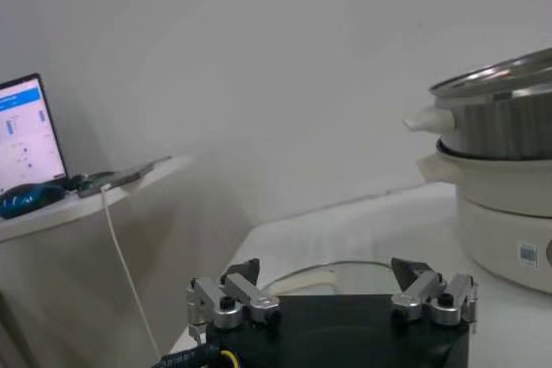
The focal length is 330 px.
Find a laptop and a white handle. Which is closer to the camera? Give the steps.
Laptop: at (24, 160), depth ≈ 70.5 cm
White handle: at (433, 120), depth ≈ 35.4 cm
Comparison: 35.4 < 70.5
Closer to the camera: white handle
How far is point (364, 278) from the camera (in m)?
0.446
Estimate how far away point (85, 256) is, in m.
0.894
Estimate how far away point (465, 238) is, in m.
0.399
